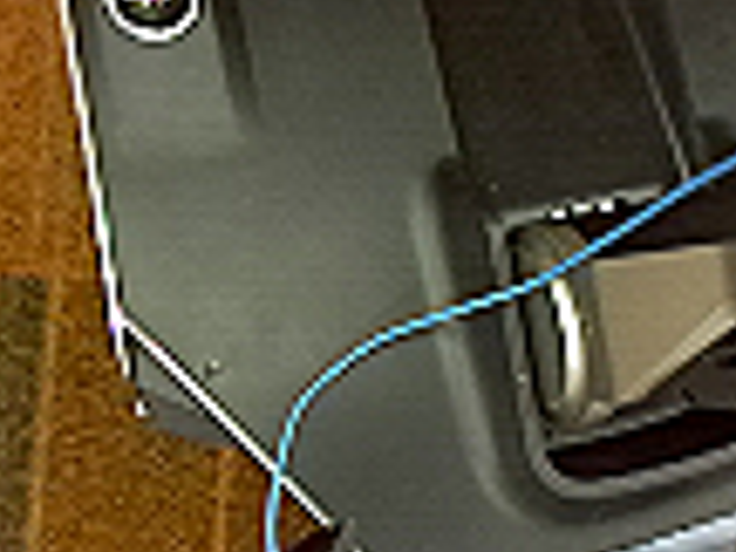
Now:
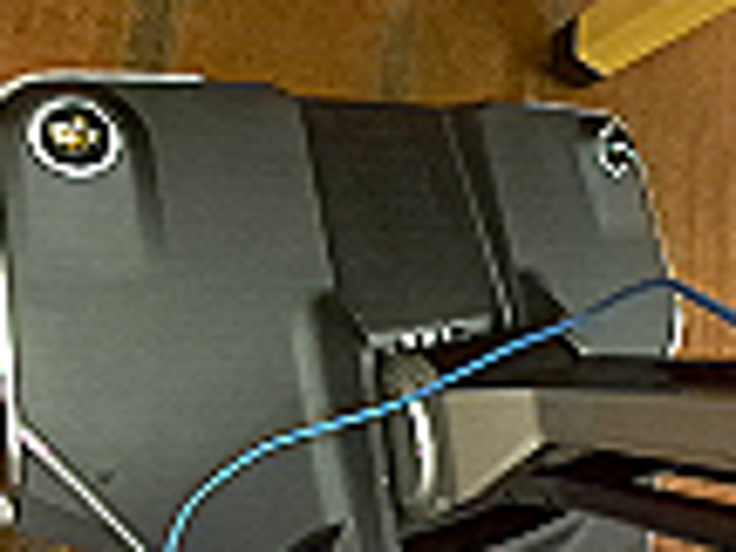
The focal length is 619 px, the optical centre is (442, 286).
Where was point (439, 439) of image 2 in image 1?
[586, 320]
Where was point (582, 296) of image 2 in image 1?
out of view
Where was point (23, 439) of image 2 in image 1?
[128, 330]
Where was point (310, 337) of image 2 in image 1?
[429, 213]
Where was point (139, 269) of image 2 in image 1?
[232, 141]
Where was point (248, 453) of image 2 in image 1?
[364, 344]
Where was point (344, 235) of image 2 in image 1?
[470, 92]
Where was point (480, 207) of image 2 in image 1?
[647, 47]
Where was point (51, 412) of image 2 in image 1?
[151, 303]
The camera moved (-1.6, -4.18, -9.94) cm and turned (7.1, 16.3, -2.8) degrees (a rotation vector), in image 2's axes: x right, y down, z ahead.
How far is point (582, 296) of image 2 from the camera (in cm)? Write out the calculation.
Same point in image 1: out of view, so can't triangulate
Depth ≈ 64.7 cm
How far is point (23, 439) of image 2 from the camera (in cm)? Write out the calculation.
Same point in image 1: (128, 330)
Lens distortion: small
With the camera's turn undone = (128, 330) rotated by (-7.1, -16.3, 2.8) degrees = (-153, 403)
Disparity in x = -153 - 23 = -176 px
Pixels from centre = -153 - 442 = -595 px
Depth = (focal length · move right - pixels from centre · move ahead) / disparity = (619 · (-1.6) - (-595) · (-9.94)) / (-176) = (-990.4 - 5914.3) / (-176) = -6904.7 / (-176) = 39.2 cm
